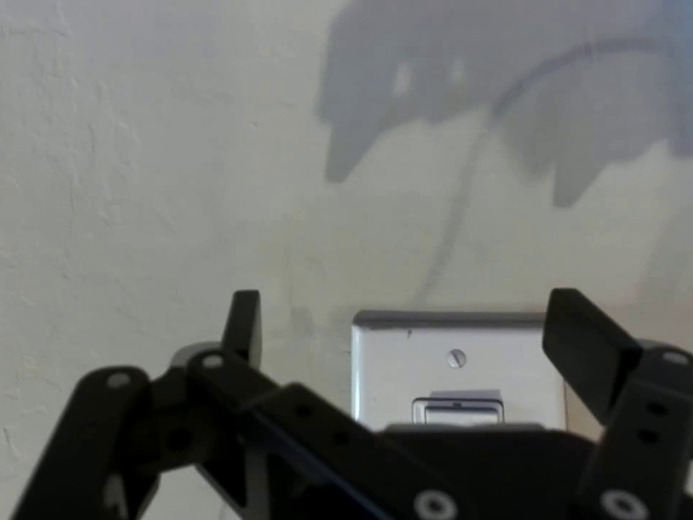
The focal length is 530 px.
Let me know the depth of the spot at pixel x=236, y=406. Round it. Use a full sentence.
In camera coordinates, the spot at pixel x=236, y=406 has a depth of 10 cm.
Which one is closer up, the spot at pixel x=172, y=48 or the spot at pixel x=667, y=373? Use a full sentence.
Comparing the spot at pixel x=172, y=48 with the spot at pixel x=667, y=373, the nearer to the camera is the spot at pixel x=667, y=373.
What is the distance between the camera and the spot at pixel x=115, y=100? Round it. Use a full sentence.
Looking through the camera, the spot at pixel x=115, y=100 is about 23 cm away.
I'd like the distance from the camera to the spot at pixel x=554, y=107. Round it. Use a full sentence.
The distance from the camera to the spot at pixel x=554, y=107 is 22 cm.
What's the depth to the spot at pixel x=367, y=303? Round it. Use a full sentence.
Measured from the camera, the spot at pixel x=367, y=303 is 21 cm away.
